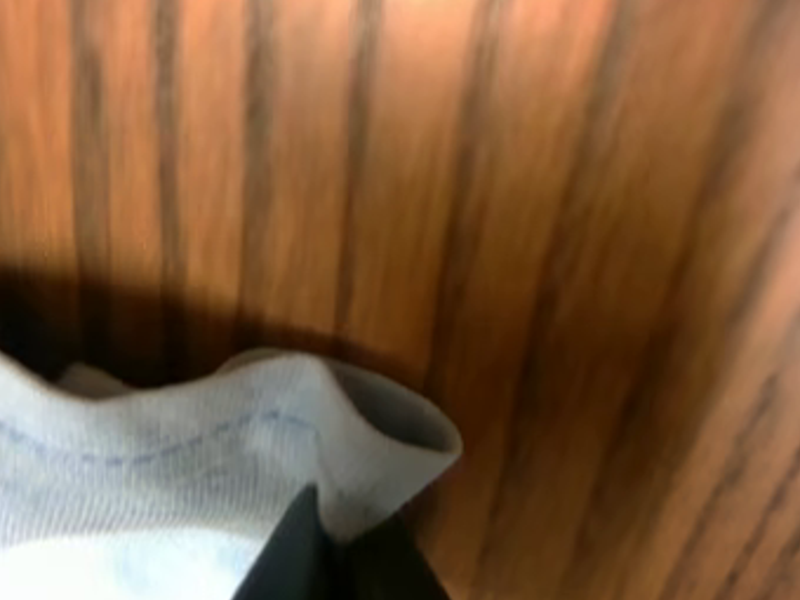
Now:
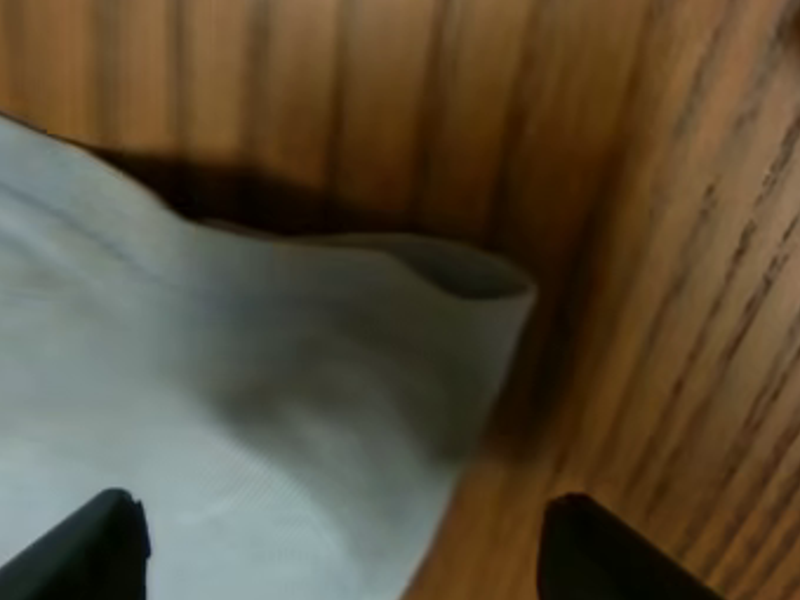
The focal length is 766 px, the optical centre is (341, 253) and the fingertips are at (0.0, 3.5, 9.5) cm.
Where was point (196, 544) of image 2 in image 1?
out of view
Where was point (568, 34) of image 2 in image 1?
[605, 212]
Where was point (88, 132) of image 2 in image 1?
[69, 282]
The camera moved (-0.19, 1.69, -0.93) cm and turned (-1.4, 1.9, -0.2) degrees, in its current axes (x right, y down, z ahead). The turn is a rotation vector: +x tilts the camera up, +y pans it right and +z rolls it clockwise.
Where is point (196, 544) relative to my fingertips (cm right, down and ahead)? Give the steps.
Match in image 1: out of view, so can't triangulate
Estimated depth ≈ 13.3 cm
Right of the camera = (x - centre x) · depth / focal length = (196 - 341) · 13.3 / 766 = -2.5 cm
Down from the camera = (y - centre y) · depth / focal length = (544 - 253) · 13.3 / 766 = 5.1 cm
Offset = (right, down, depth) - fingertips = (-2.5, 5.1, 13.3) - (0.0, 3.5, 9.5) = (-2.5, 1.6, 3.8) cm
Between the fingers? no
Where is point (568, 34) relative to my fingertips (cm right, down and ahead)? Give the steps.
Match in image 1: (605, 212)
Lens distortion: small
Corrected for the turn = (605, 212) rotated by (1.4, -1.9, 0.2) degrees = (577, 195)
Shift in y = 195 - 34 = 161 px
Pixels from centre = 195 - 253 = -58 px
Depth = (focal length · move down - pixels from centre · move ahead) / shift = (766 · 1.69 - (-58) · (-0.93)) / 161 = (1294.54 - 53.94) / 161 = 1240.6 / 161 = 7.7 cm
Right of the camera = (x - centre x) · depth / focal length = (568 - 341) · 7.7 / 766 = 2.3 cm
Down from the camera = (y - centre y) · depth / focal length = (34 - 253) · 7.7 / 766 = -2.2 cm
Offset = (right, down, depth) - fingertips = (2.3, -2.2, 7.7) - (0.0, 3.5, 9.5) = (2.3, -5.7, -1.8) cm
Between the fingers? no
